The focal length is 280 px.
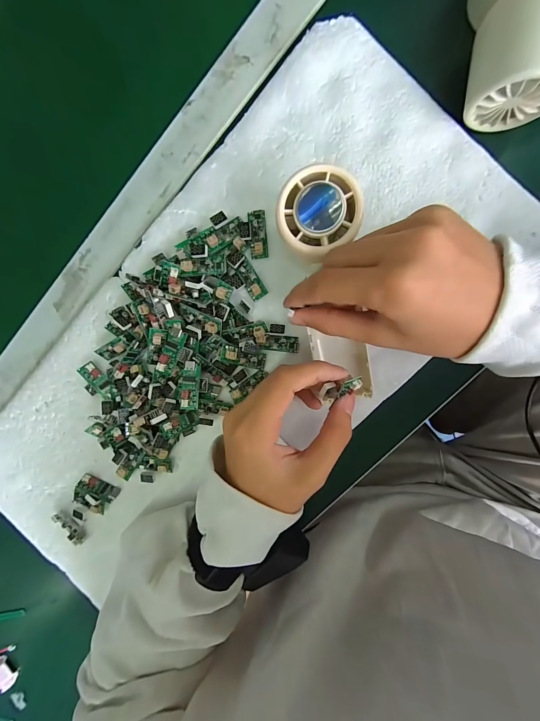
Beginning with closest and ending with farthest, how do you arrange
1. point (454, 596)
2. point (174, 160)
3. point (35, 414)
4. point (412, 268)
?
point (412, 268), point (454, 596), point (174, 160), point (35, 414)

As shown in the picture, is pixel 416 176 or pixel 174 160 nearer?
pixel 416 176

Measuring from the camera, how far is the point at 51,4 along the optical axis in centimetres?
48.7

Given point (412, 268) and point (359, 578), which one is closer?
point (412, 268)

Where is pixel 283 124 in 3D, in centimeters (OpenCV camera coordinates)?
(1.1, -19.1, 23.1)

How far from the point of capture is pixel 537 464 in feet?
0.946

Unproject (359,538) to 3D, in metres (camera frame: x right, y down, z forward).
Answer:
(0.094, 0.185, 0.295)

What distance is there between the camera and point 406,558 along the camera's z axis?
25.0 cm

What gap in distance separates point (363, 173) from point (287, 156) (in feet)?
0.206

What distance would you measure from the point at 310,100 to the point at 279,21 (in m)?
0.072

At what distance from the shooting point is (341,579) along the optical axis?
267 millimetres

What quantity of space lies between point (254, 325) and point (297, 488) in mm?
124

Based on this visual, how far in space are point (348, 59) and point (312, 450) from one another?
0.292m

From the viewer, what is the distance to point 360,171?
0.225 metres

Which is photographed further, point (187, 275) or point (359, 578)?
point (359, 578)

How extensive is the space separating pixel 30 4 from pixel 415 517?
0.940 meters

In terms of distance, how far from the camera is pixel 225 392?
0.256m

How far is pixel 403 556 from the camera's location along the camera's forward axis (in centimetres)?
25.3

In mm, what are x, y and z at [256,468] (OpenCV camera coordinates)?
(-9, 70, 183)

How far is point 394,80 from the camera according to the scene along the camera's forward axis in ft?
0.706

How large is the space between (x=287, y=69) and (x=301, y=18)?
0.148 feet

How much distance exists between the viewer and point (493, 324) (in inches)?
5.82

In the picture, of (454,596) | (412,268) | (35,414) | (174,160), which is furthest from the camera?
(35,414)
